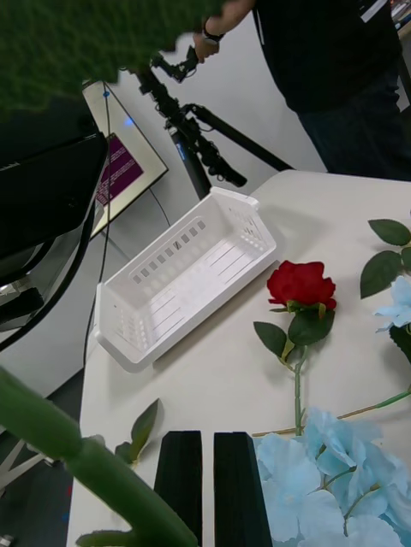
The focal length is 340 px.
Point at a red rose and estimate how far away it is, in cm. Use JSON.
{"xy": [308, 284], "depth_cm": 42.9}
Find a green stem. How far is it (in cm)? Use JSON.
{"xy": [297, 385], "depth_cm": 39.2}
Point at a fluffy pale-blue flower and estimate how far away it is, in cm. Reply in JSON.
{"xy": [291, 498], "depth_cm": 21.4}
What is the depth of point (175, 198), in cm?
220.1
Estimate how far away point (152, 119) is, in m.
2.000
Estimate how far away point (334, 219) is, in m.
0.603
